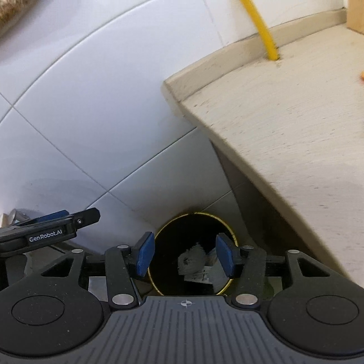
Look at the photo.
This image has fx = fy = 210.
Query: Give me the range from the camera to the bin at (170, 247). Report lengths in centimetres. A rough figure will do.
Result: 57cm.
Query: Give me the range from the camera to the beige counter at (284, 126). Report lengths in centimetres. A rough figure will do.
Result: 21cm.
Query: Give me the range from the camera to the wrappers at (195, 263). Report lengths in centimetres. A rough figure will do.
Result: 60cm.
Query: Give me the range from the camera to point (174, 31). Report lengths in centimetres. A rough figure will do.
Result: 26cm.
